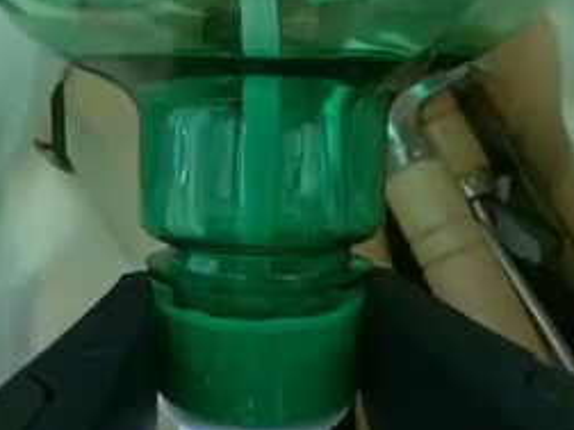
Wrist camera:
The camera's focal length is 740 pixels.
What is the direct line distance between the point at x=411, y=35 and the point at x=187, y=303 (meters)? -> About 0.041 meters apart.
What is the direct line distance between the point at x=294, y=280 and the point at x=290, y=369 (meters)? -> About 0.010 meters apart.
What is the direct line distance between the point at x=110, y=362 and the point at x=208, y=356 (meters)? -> About 0.016 meters apart.
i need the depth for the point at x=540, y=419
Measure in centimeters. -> 6.7 centimeters or so.
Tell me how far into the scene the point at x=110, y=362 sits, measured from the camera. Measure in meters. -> About 0.075 meters from the camera.
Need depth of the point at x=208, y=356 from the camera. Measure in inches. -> About 3.5 inches from the camera.
